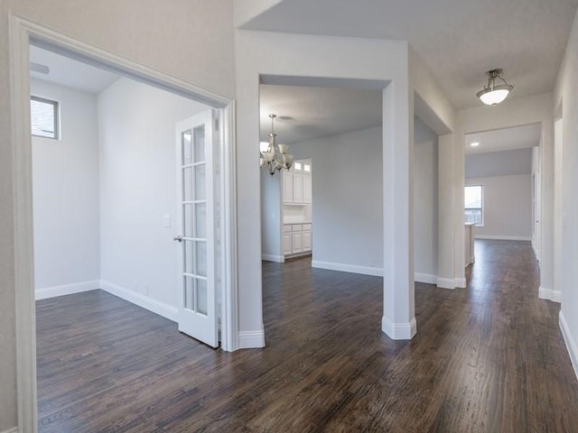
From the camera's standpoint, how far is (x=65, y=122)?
446 centimetres

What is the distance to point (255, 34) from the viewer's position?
8.72ft

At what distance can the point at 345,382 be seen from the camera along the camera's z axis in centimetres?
213

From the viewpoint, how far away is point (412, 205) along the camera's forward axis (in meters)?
2.94

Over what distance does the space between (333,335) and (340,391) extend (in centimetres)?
92

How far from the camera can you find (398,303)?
2836 millimetres

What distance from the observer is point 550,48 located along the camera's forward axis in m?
2.97

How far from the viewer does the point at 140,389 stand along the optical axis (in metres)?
2.10

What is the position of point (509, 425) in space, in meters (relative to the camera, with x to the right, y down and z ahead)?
(1.25, 1.18, 1.71)

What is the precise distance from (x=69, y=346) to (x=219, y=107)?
256 cm

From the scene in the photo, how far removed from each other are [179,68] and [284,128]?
350 centimetres

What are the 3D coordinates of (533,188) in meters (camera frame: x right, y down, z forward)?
(8.06, -0.94, 9.95)

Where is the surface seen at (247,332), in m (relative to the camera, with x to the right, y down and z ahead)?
(-0.36, 1.03, 2.68)

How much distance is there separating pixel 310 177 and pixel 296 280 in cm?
412

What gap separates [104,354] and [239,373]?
50.0 inches

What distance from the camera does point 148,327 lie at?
3197 mm

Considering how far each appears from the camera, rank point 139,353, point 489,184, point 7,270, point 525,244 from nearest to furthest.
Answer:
1. point 7,270
2. point 139,353
3. point 525,244
4. point 489,184

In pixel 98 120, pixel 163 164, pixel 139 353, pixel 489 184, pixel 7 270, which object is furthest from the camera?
pixel 489 184

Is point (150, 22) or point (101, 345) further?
point (101, 345)

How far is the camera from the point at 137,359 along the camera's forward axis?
253cm

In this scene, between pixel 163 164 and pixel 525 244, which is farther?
pixel 525 244

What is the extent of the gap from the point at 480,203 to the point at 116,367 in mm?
13702

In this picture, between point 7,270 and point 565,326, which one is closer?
point 7,270
